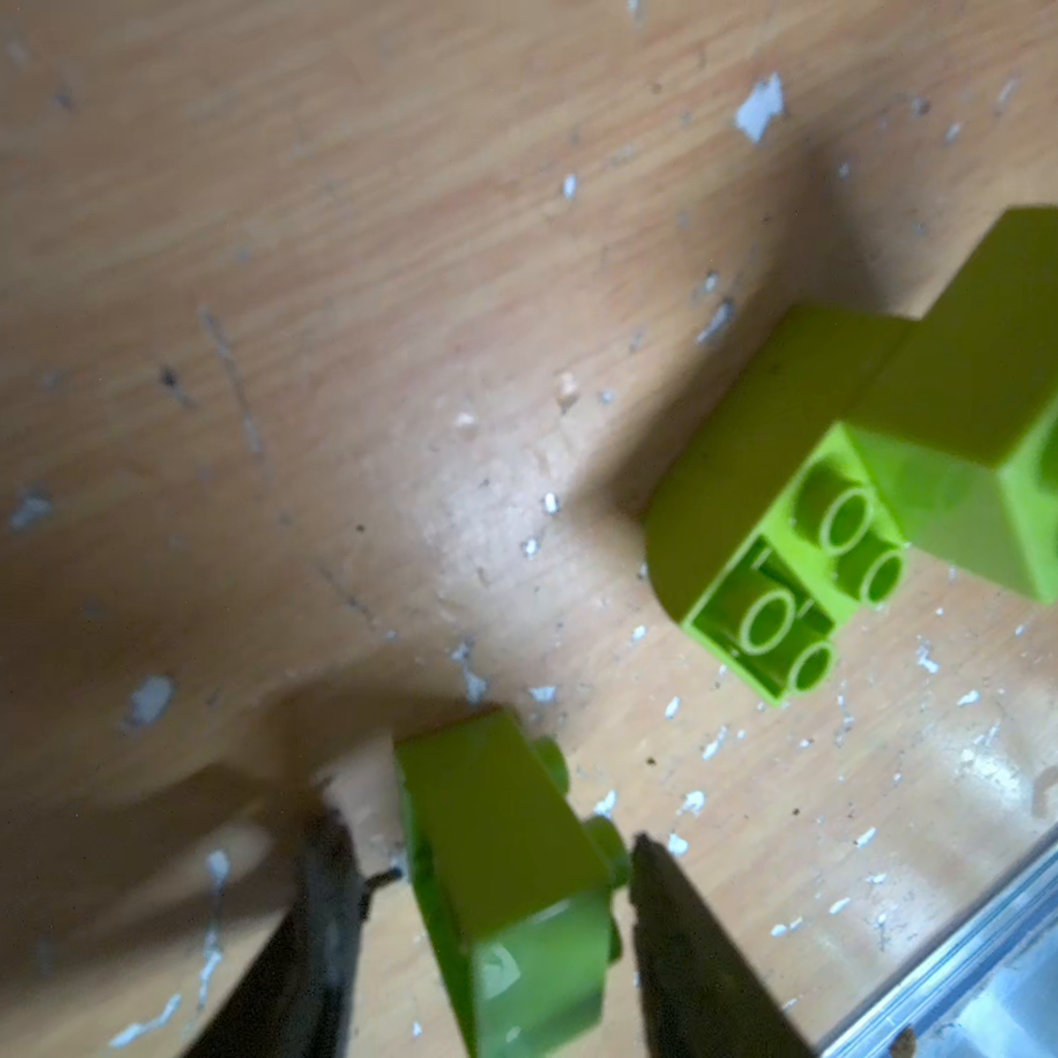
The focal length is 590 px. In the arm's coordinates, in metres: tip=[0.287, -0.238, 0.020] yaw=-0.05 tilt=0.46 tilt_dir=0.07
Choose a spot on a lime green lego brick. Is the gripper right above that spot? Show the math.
Lime green lego brick: at (1048, 391)
Spot straight below the gripper: (485, 872)
Gap right in the picture ≈ 0.054 m
Gap up in the picture ≈ 0.072 m
Picture right, in the arm's axes = (cos(yaw), sin(yaw)) = (cos(-0.05), sin(-0.05)) = (0.999, -0.050)
Picture up, in the arm's axes = (-sin(yaw), cos(yaw)) = (0.050, 0.999)
Move = gap right × picture right + gap up × picture up = 0.054 × (0.999, -0.050) + 0.072 × (0.050, 0.999) = (0.058, 0.069) m
Target = tip + move = (0.287, -0.238) + (0.058, 0.069) = (0.345, -0.169) m
Length of the move = √(0.058² + 0.069²) = 0.090 m
Lined up (within 0.02 m)? 0.090 ≥ 0.02, so no
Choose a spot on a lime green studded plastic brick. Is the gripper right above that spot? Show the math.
Lime green studded plastic brick: at (772, 538)
Spot straight below the gripper: (485, 872)
Gap right in the picture ≈ 0.038 m
Gap up in the picture ≈ 0.051 m
Picture right, in the arm's axes = (cos(yaw), sin(yaw)) = (cos(-0.05), sin(-0.05)) = (0.999, -0.050)
Picture up, in the arm's axes = (-sin(yaw), cos(yaw)) = (0.050, 0.999)
Move = gap right × picture right + gap up × picture up = 0.038 × (0.999, -0.050) + 0.051 × (0.050, 0.999) = (0.041, 0.049) m
Target = tip + move = (0.287, -0.238) + (0.041, 0.049) = (0.328, -0.189) m
Length of the move = √(0.041² + 0.049²) = 0.064 m
Lined up (within 0.02 m)? 0.064 ≥ 0.02, so no
